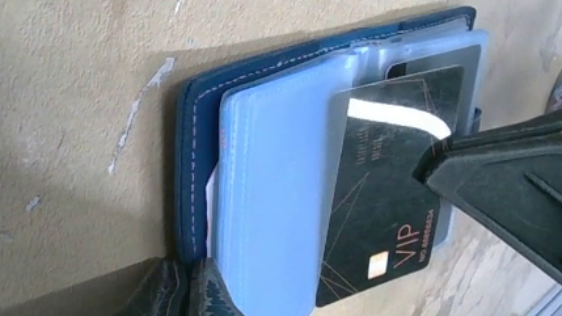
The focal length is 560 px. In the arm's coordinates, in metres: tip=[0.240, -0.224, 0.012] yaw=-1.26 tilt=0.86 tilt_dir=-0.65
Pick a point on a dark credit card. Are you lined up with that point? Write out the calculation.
Dark credit card: at (400, 109)
Where the gripper would land if it went straight down: (171, 262)
Offset right in the picture ≈ 0.086 m
Offset up in the picture ≈ 0.030 m
Picture right, in the arm's axes = (cos(yaw), sin(yaw)) = (cos(-1.26), sin(-1.26)) = (0.306, -0.952)
Picture up, in the arm's axes = (-sin(yaw), cos(yaw)) = (0.952, 0.306)
Move = offset right × picture right + offset up × picture up = 0.086 × (0.306, -0.952) + 0.030 × (0.952, 0.306) = (0.055, -0.073) m
New position = tip + move = (0.240, -0.224) + (0.055, -0.073) = (0.295, -0.297) m
Length of the move = √(0.055² + (-0.073)²) = 0.091 m
Lined up (within 0.02 m)? 0.091 ≥ 0.02, so no
